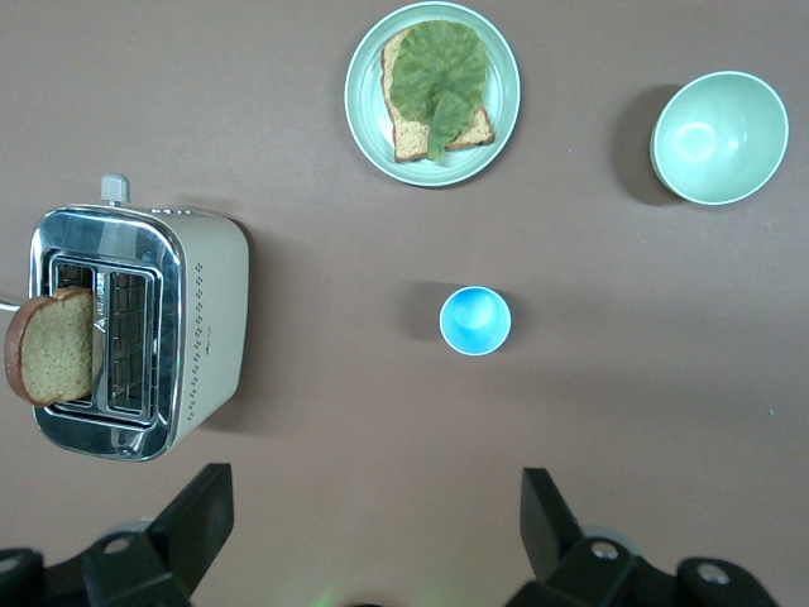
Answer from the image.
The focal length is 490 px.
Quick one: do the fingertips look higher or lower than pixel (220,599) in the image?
Higher
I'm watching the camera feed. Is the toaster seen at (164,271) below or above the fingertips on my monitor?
Above
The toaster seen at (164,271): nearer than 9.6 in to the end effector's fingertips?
No
